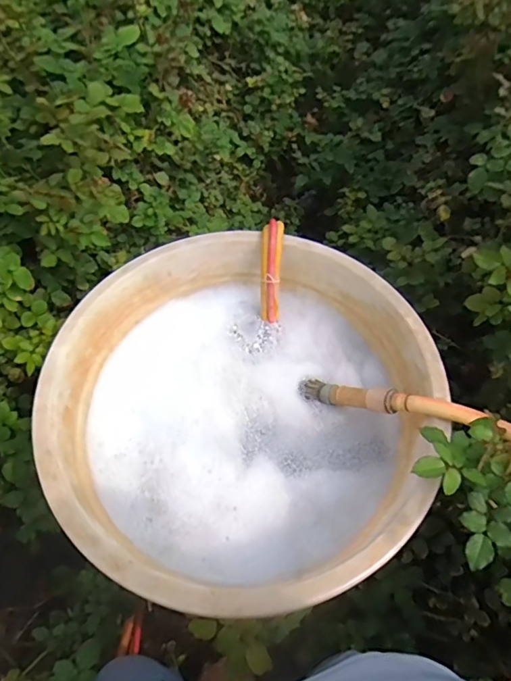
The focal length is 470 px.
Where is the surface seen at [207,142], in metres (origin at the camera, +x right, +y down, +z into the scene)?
(-0.176, -0.730, 1.739)

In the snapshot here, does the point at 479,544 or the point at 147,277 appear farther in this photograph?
the point at 147,277

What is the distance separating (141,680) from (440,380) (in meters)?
0.680

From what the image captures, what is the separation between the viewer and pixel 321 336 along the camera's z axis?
43.96 inches

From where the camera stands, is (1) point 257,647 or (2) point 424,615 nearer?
(1) point 257,647

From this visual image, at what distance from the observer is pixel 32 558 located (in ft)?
3.635

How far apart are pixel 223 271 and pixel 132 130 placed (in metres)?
0.558

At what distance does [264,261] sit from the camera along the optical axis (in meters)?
1.089

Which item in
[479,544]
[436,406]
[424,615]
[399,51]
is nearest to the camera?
[479,544]

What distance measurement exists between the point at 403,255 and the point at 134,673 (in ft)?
3.479

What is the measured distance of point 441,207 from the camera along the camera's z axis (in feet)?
4.584

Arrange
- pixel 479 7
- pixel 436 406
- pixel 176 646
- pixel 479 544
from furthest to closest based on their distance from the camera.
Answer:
1. pixel 479 7
2. pixel 176 646
3. pixel 436 406
4. pixel 479 544

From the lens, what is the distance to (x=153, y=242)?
148.9 cm

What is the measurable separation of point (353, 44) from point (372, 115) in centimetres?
51.2

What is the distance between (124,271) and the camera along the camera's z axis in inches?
41.58

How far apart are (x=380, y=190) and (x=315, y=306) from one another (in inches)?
34.23

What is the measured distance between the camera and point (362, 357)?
43.61 inches

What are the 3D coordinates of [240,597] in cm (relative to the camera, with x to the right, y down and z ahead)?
(-2.2, 36.9, 67.6)

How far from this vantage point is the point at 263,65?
2.327 meters

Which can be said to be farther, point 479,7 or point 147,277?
point 479,7

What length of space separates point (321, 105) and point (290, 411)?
1.773m

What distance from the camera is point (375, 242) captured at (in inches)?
56.69

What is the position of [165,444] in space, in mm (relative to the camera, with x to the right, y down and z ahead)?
(-184, 213, 965)
